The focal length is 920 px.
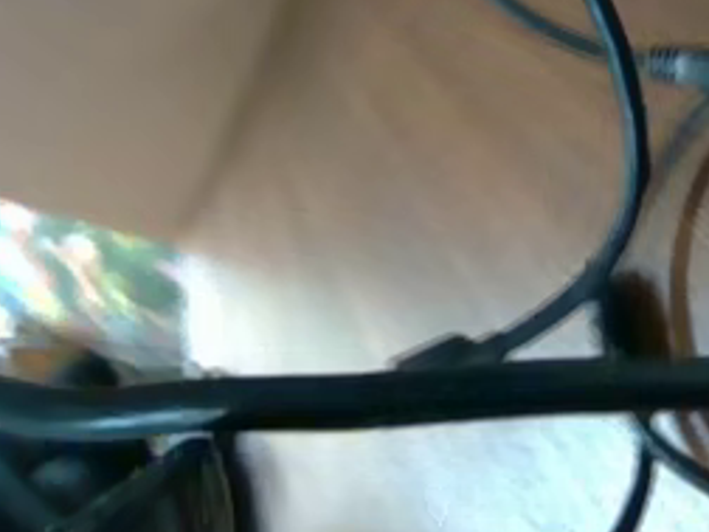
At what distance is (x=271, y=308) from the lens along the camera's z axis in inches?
25.37

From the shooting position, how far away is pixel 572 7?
383 millimetres

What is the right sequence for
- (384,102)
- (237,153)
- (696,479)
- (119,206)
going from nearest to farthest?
(696,479), (384,102), (237,153), (119,206)

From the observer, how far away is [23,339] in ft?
8.881

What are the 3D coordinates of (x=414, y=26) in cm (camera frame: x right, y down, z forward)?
(3.7, -14.7, 55.6)

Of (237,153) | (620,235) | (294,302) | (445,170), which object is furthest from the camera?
(237,153)

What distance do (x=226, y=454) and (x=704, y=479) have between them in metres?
0.439

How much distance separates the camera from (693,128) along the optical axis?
28.6 cm

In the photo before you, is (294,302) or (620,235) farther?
(294,302)

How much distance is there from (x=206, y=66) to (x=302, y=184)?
321mm

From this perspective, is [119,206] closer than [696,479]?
No

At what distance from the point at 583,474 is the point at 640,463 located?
0.027 meters

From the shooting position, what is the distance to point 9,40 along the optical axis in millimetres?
897

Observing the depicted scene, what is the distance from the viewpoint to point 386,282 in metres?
0.481

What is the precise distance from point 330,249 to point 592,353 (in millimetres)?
288

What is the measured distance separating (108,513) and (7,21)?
892mm

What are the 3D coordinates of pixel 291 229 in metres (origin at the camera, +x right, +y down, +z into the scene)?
(-0.041, -0.026, 0.661)

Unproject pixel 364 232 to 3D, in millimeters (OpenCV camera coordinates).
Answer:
(7, -20, 534)

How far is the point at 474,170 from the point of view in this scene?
1.400ft

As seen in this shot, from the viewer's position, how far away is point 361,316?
0.500 metres

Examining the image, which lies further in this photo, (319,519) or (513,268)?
(319,519)

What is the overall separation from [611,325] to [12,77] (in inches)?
29.89

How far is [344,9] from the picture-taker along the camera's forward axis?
715mm
